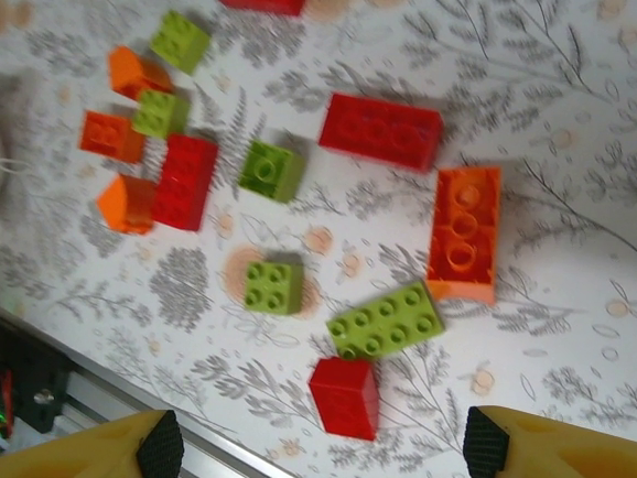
Query: Considering only the image's vertical axis, to reach the long green brick at column 387, row 319, which way does the long orange brick at column 464, row 234 need to move?
Result: down
Query: Does the distance from the fingertips to the small red brick at column 345, row 398, in a straight line, come to at most 300 mm?
Result: Yes.
Query: With respect to the small red brick at column 345, row 398, is the long orange brick at column 464, row 234 on the right or the left as seen in the photo?
Result: right
Query: Should a helper move the long green brick at column 387, row 319 left or right, as seen here, to put it in line with the gripper?
Result: left
